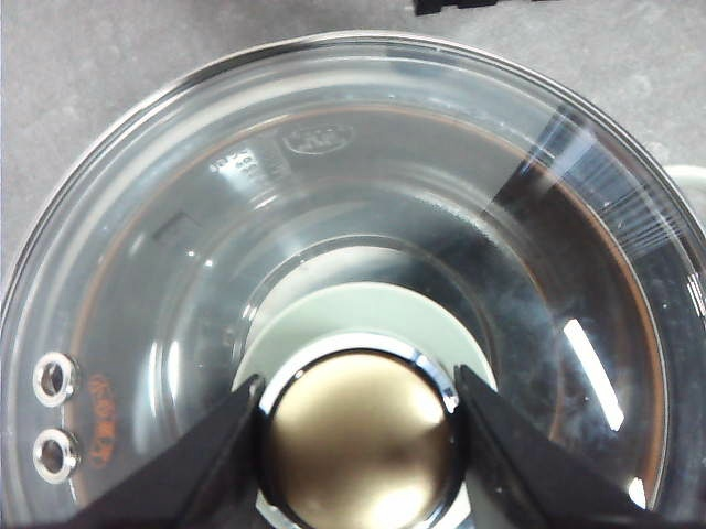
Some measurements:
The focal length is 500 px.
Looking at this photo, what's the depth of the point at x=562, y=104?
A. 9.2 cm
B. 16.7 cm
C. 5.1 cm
B
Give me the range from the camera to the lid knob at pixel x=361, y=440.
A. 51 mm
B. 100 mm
B
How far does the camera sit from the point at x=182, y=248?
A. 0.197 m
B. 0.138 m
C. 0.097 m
A
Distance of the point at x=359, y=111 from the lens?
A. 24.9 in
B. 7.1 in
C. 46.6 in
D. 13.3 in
B
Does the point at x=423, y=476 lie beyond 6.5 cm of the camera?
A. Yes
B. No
A
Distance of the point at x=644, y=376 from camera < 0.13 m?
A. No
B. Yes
A
